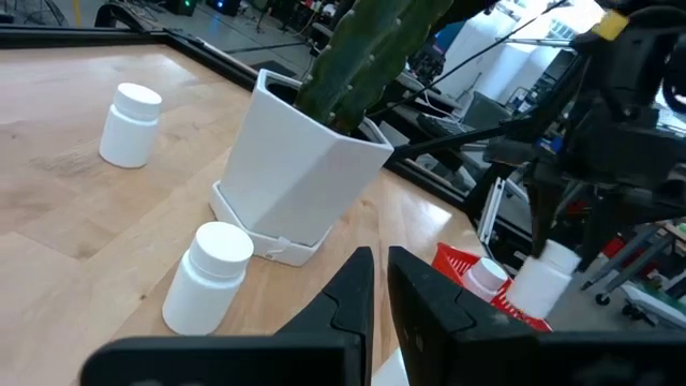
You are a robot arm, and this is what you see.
(1) Please state where the white-capped bottle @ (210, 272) is relative to the camera as three numbers (x, y, z) in mm, using axes x forward, y right, z down.
Solution: (204, -80, 45)
(2) How far and in which direction is the green cactus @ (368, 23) from the gripper's fingertips? Give it as x, y, z in mm using camera axes x forward, y right, z down.
Solution: (157, 7, -153)
